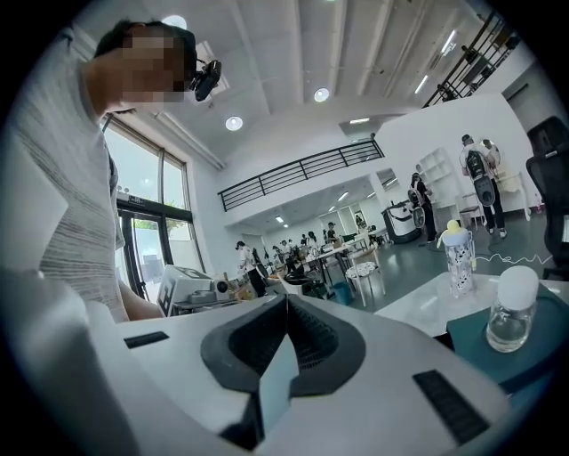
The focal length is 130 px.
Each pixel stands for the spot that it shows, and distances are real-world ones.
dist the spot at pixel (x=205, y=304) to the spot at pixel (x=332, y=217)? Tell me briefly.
Approximately 5.26 metres.

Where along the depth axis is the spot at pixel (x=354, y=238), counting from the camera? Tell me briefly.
That's 4.05 metres.

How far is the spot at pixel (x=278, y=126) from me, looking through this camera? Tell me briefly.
I'd say 4.03 metres.

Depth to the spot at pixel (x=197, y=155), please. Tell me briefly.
About 3.52 metres.

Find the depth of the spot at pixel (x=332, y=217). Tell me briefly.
5.04 metres.

